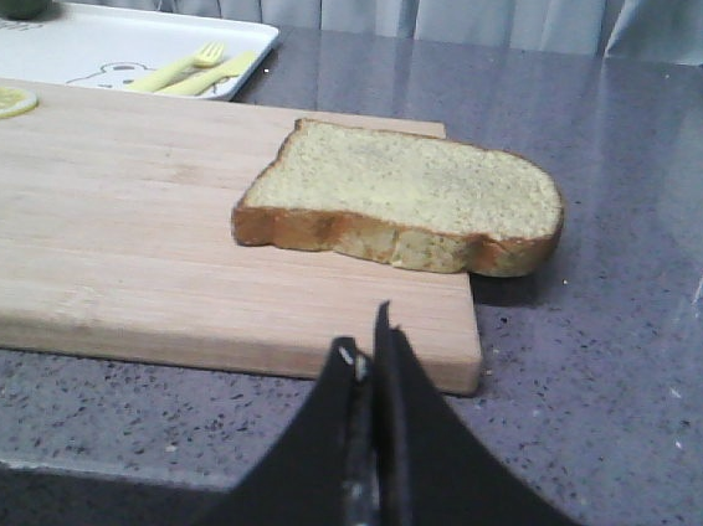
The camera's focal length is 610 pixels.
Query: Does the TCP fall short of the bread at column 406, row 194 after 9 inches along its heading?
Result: nope
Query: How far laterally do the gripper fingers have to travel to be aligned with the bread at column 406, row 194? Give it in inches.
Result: It comes to 0.7 inches right.
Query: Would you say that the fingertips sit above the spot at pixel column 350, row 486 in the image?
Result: Yep.
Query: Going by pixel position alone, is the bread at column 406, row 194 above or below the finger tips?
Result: In the picture, the bread at column 406, row 194 is above the finger tips.
